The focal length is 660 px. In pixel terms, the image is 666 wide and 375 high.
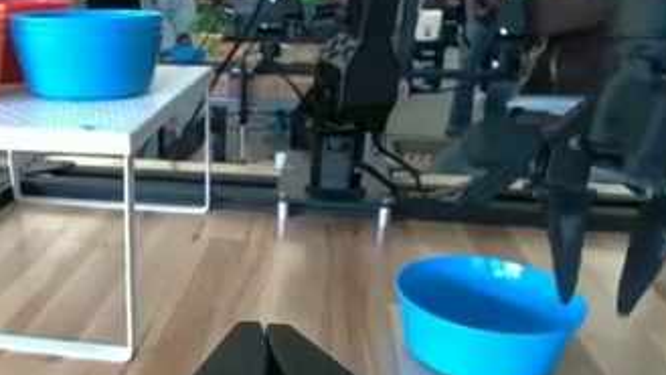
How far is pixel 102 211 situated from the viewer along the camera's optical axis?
2.330 feet

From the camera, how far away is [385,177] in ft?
2.495

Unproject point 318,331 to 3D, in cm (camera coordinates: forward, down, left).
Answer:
(49.3, 10.8, 1.2)

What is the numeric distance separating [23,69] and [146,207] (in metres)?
0.281

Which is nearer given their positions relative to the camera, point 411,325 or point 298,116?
point 411,325

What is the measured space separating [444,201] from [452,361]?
32.5cm

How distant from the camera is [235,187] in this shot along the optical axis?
2.497ft

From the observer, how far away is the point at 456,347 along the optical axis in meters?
0.430

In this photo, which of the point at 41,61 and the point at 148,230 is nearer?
the point at 41,61

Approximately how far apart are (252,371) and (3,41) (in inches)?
18.86

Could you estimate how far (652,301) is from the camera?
0.591 metres

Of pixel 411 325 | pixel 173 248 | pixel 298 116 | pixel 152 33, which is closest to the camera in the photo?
pixel 411 325

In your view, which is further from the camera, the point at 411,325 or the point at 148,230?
the point at 148,230

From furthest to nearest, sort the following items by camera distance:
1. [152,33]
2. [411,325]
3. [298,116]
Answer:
1. [298,116]
2. [152,33]
3. [411,325]

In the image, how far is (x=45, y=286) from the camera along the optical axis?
522 millimetres

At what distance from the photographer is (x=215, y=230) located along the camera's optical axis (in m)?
0.676

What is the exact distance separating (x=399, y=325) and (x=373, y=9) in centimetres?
31.3

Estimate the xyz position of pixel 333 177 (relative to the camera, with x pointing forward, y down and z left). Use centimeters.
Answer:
(73.7, -1.0, 0.3)

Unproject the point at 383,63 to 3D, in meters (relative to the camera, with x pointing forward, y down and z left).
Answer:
(0.685, -0.121, -0.046)

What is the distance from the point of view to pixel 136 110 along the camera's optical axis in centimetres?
45.6

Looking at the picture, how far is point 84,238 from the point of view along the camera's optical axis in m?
0.633

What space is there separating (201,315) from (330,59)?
311 millimetres

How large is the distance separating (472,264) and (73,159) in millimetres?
566
